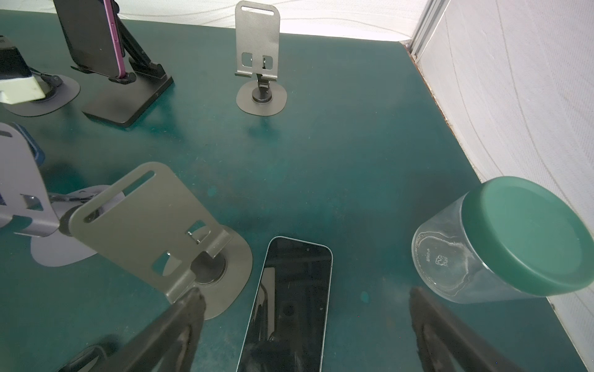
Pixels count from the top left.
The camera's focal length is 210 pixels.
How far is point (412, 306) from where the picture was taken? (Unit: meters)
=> around 0.088 meters
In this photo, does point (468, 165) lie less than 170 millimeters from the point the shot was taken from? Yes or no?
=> no
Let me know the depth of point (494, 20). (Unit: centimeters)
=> around 35.8 centimeters
